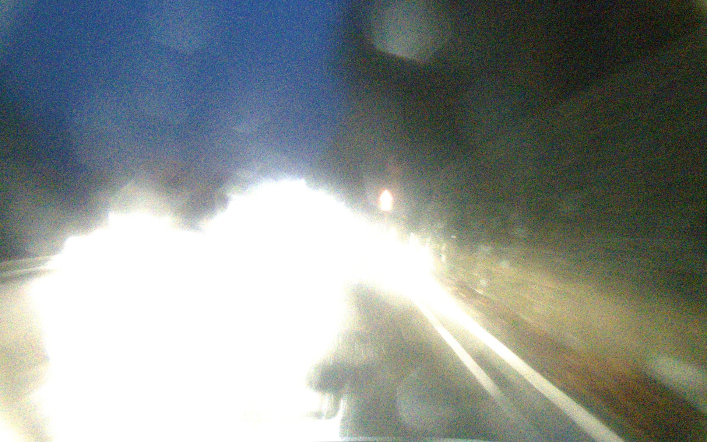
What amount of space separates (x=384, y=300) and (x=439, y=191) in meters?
7.39

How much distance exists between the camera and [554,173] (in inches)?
317

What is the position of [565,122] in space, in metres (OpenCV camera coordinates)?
(2.72, -1.20, 7.87)

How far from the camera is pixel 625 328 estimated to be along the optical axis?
5.57 m

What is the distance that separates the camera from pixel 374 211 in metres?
44.7

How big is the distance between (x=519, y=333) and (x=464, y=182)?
7.22 meters

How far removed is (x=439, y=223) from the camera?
56.6ft

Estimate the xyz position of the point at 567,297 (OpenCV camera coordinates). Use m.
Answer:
(2.47, 0.91, 7.08)

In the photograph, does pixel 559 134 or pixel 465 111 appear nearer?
pixel 559 134

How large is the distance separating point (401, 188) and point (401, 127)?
4663 millimetres

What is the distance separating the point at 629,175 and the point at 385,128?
38960 millimetres

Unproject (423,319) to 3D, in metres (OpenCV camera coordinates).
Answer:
(0.97, 1.48, 9.01)

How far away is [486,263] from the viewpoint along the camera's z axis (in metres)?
11.2

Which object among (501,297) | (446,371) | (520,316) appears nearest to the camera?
(446,371)

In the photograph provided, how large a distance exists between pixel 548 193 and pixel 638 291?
2935 mm

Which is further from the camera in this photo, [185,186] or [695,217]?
[185,186]

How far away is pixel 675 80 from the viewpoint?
5.21m

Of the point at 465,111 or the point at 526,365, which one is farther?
the point at 465,111

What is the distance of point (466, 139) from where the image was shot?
26.1 m

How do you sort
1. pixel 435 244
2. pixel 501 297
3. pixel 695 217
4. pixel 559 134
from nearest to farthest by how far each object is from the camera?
pixel 695 217
pixel 559 134
pixel 501 297
pixel 435 244

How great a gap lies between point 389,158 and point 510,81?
2666 cm

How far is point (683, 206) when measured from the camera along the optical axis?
482 centimetres

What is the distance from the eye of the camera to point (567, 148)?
770 centimetres
